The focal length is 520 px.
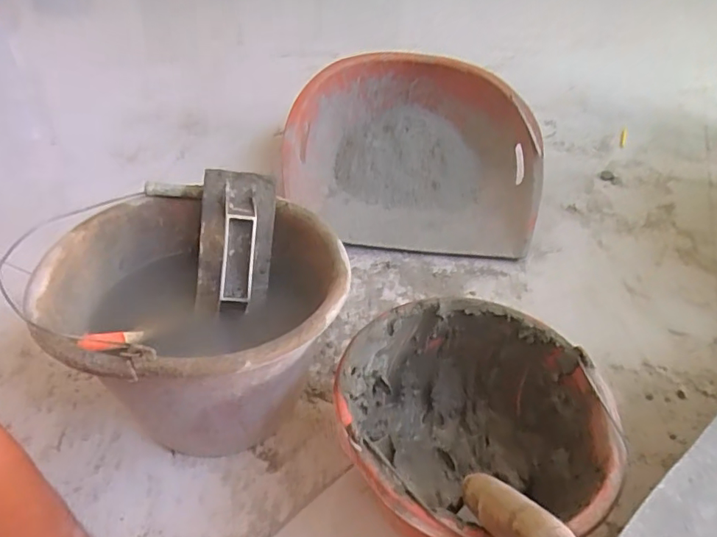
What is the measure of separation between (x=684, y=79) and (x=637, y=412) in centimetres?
113.0

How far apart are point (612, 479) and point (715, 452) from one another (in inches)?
2.88

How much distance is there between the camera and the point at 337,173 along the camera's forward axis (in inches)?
37.10

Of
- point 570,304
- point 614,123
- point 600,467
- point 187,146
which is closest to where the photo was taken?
point 600,467

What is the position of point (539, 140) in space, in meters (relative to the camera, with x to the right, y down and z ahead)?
(0.316, -0.223, 0.917)

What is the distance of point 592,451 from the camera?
442 mm

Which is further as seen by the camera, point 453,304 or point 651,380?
point 651,380

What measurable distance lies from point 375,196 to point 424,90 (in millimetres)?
272

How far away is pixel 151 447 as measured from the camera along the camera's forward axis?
569 millimetres

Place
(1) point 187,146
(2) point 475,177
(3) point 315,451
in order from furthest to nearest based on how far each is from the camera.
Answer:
(1) point 187,146 → (2) point 475,177 → (3) point 315,451

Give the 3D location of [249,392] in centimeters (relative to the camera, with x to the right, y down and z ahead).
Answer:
(-10.1, 11.5, 48.4)

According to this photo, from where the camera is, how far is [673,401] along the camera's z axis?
0.645 meters

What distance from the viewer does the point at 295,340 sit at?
17.58 inches

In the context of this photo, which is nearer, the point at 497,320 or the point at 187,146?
the point at 497,320

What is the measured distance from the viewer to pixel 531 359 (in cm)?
54.1

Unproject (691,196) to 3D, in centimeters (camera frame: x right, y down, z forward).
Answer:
(63.0, -13.6, 99.2)

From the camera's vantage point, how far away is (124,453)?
22.19 inches

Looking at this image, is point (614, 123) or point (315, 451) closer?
point (315, 451)

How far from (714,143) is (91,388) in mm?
1274

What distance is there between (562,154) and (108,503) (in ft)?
3.250

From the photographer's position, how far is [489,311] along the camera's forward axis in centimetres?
54.0

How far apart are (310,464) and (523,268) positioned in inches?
17.55

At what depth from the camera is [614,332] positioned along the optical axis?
0.713 metres
